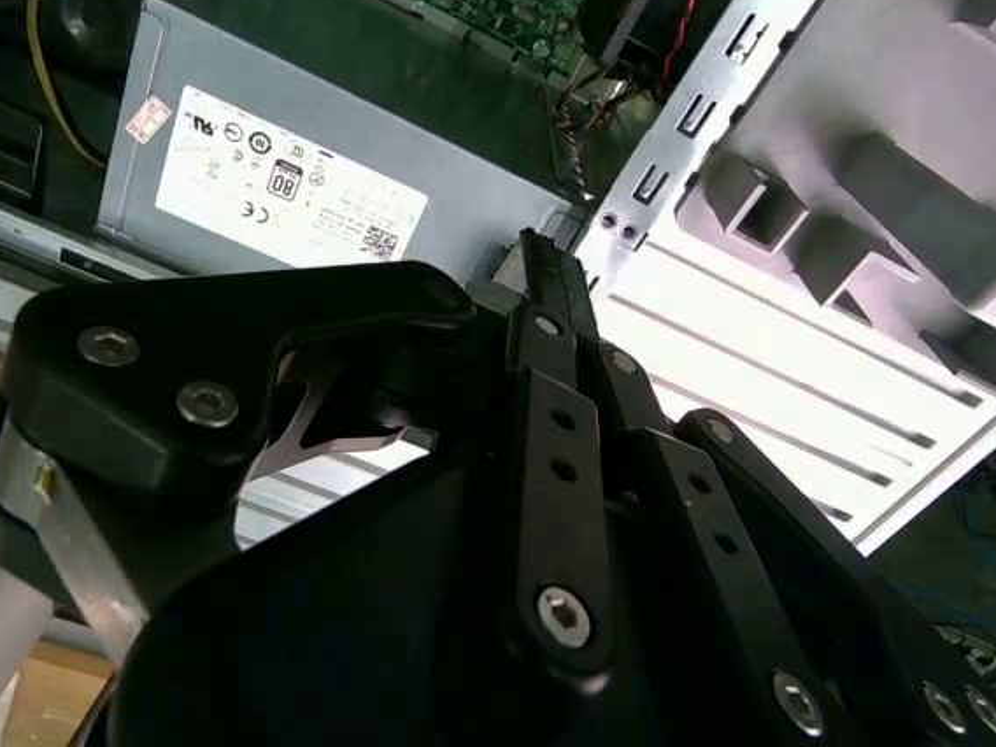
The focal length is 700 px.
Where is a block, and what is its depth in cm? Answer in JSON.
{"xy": [995, 265], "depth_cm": 24.0}
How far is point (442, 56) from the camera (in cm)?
28.9
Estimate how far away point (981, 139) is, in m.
0.346
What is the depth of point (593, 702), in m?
0.062
